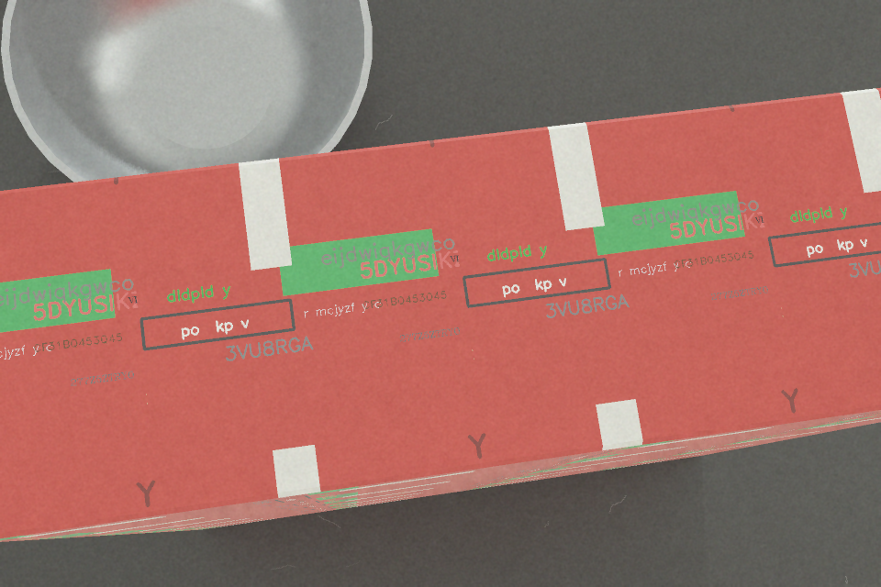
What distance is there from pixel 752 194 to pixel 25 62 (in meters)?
0.33

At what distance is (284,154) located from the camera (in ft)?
1.54

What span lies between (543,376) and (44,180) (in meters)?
0.34

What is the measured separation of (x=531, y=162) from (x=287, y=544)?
0.29m

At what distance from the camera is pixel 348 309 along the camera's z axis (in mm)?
188

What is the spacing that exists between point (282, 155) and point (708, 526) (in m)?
0.23

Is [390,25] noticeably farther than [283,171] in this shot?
Yes

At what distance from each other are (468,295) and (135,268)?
0.06 m

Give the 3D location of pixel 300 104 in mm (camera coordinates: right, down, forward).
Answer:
(-59, -79, 479)

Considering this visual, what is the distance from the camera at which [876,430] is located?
18.84 inches

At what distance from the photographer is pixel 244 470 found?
18.2 centimetres

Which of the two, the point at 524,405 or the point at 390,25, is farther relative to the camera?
the point at 390,25

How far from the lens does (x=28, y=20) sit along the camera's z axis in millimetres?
443

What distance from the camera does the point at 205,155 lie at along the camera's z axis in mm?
476

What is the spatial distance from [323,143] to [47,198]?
0.27 m

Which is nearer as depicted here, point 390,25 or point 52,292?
point 52,292

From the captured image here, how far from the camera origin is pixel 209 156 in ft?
1.56

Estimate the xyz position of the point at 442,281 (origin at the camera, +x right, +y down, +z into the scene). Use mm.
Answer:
(0, -2, 190)

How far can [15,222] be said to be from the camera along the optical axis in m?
0.19

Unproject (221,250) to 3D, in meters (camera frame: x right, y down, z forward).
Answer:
(-0.036, -0.007, 0.188)

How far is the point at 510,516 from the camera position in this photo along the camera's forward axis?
18.14 inches
